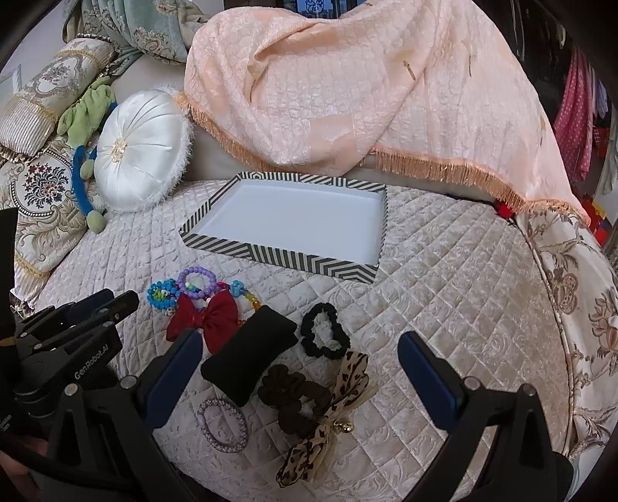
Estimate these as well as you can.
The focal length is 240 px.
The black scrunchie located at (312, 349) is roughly 4.9 centimetres across.
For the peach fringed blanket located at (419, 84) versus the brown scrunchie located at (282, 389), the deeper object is the peach fringed blanket.
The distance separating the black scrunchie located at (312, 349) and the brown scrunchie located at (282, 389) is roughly 5.7 centimetres.
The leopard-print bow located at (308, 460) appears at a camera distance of 13.9 centimetres.
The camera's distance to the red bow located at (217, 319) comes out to 26.6 centimetres.
